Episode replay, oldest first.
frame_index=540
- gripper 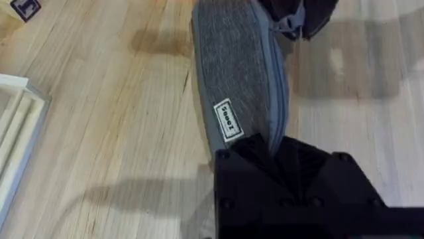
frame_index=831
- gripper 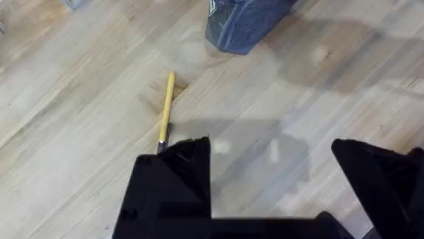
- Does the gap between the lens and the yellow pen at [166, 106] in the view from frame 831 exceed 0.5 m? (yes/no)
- no
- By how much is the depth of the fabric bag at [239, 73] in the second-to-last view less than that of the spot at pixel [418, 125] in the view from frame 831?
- 0.229 m
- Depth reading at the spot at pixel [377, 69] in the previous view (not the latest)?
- around 0.313 m
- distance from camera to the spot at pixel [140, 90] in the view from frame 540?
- around 0.274 m
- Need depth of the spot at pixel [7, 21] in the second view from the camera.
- around 0.445 m
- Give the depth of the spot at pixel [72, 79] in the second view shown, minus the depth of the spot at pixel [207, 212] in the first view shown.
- 0.201 m
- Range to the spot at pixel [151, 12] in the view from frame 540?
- around 0.313 m
